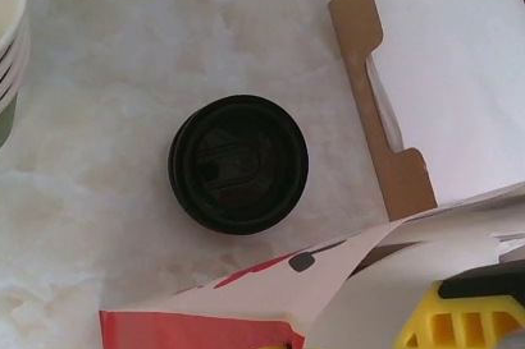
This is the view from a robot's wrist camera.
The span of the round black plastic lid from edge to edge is 3.6 in.
